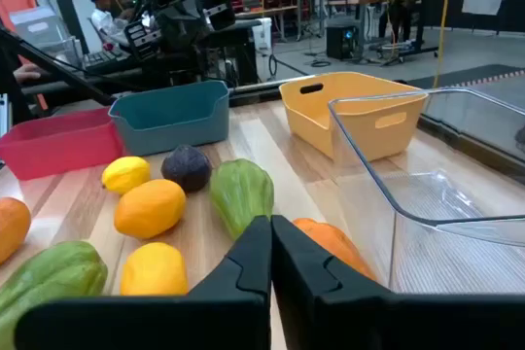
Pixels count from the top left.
Query: Hit the orange basket at [378, 120] from its right side, as seen in the image: would it move toward the picture's middle?
A: no
B: yes
Result: B
Query: If my eyes are on the yellow fruit at [154, 268] and I'm where the camera is, should I glance right or left to spot the green squash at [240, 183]?
A: left
B: right
Result: B
Query: If this photo were flipped left-to-right, would the yellow fruit at [154, 268] be to the left or right of the green squash?
A: left
B: right
Result: B
